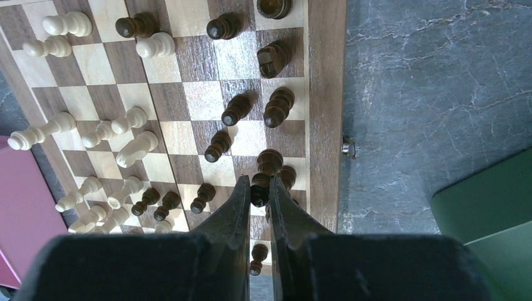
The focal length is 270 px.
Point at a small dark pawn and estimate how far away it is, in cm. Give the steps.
Pixel: (206, 190)
Opposite edges: (195, 213), (210, 185)
Size in pixels = √((210 - 195)² + (213 - 185)²) = 32 px
True size ≈ 2.8 cm
Depth = focal length × true size / size in pixels = 270 × 2.8 / 32 = 23.6 cm
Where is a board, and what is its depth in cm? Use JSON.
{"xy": [91, 84], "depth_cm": 21.7}
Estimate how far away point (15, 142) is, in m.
0.20
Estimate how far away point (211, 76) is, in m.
0.19
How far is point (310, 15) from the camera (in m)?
0.16
